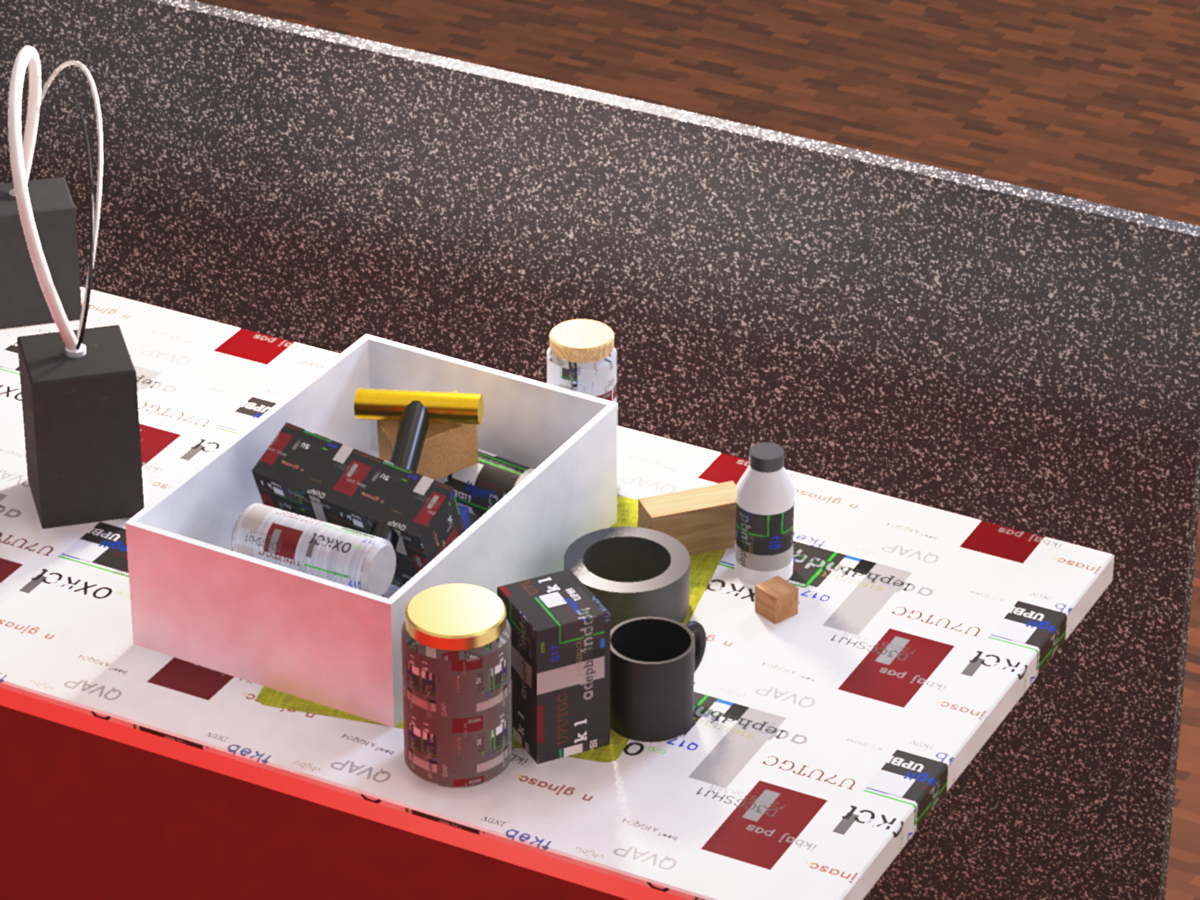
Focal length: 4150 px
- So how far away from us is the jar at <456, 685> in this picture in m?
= 3.29
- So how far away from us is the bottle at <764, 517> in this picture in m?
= 3.58
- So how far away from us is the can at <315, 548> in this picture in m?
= 3.43
